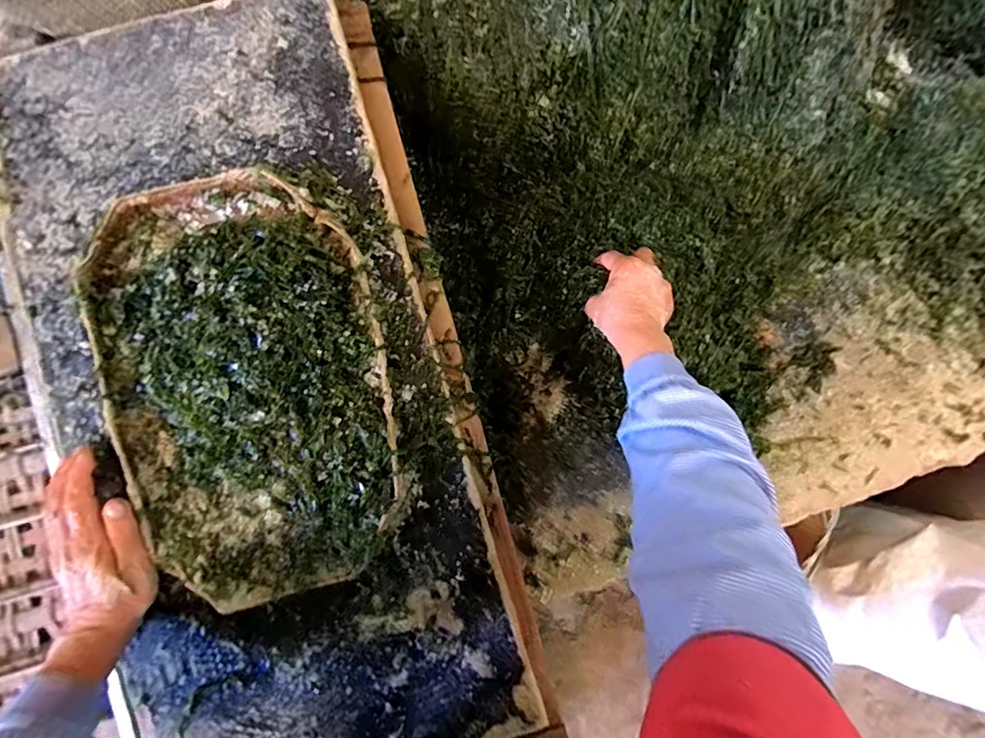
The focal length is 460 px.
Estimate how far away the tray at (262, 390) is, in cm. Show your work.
Opposite edges: (194, 180), (299, 591)
Actual span ≈ 36.3 cm
Span in the image = √((299 - 194)² + (591 - 180)²) = 424 px
Depth = focal length × actual span / span in the image = 460 × 36.3 / 424 = 39.4 cm
